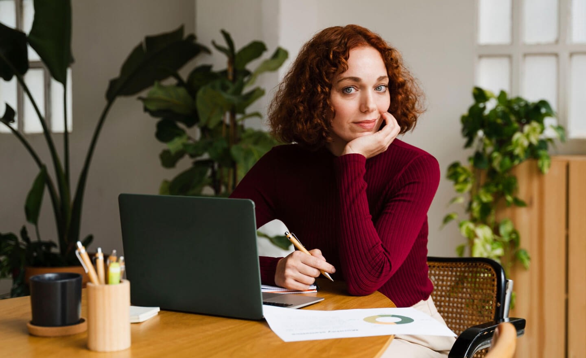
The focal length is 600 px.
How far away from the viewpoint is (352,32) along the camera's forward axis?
1730 millimetres

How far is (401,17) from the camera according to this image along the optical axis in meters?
3.39

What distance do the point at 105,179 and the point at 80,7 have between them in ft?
3.96

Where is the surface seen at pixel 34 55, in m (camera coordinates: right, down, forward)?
(-1.94, -0.93, 4.50)

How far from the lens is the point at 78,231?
10.9 ft

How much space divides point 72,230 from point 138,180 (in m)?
0.78

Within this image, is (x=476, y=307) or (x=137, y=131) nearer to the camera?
(x=476, y=307)

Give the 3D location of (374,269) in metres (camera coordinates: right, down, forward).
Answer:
(0.19, 0.21, 1.39)

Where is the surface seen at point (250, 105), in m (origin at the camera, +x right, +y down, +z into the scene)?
(-0.23, -0.39, 3.19)

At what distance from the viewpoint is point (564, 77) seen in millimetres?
3264

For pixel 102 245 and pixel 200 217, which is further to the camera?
pixel 102 245

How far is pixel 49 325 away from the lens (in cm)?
105

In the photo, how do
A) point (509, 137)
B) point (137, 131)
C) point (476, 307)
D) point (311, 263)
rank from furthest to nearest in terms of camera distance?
point (137, 131), point (509, 137), point (476, 307), point (311, 263)

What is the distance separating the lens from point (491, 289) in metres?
1.66

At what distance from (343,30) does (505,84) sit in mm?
1938

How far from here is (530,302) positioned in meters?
3.03

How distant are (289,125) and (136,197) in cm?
75

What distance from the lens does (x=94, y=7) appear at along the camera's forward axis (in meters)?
4.11

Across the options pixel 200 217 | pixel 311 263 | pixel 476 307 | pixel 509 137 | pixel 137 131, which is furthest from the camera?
pixel 137 131

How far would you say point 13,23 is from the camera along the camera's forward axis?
452cm

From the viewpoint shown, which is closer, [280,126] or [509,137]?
[280,126]

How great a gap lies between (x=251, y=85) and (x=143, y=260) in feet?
6.58

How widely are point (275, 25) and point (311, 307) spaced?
234 centimetres
